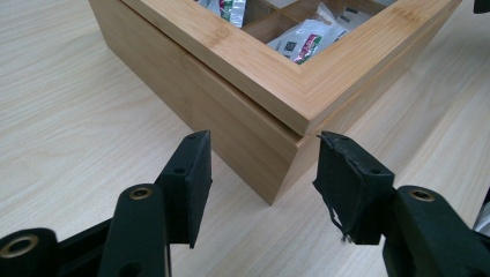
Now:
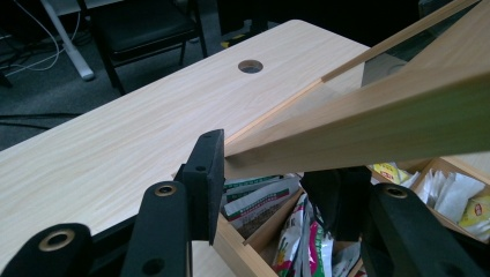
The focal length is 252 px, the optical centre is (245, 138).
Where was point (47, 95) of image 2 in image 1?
out of view
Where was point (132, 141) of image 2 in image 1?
out of view
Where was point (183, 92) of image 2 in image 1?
out of view
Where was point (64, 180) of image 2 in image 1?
out of view
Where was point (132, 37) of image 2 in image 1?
out of view
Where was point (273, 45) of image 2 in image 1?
out of view
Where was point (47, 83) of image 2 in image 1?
out of view
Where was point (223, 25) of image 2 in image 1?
out of view
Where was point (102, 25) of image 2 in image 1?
out of view
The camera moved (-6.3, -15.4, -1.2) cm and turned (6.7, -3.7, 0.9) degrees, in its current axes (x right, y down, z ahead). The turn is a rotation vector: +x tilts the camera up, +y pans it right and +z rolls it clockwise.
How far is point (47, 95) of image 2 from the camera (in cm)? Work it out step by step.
Same point in image 1: out of view, so can't triangulate
Depth: about 139.5 cm
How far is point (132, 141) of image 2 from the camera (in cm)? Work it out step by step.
Same point in image 1: out of view, so can't triangulate
Depth: about 36.3 cm
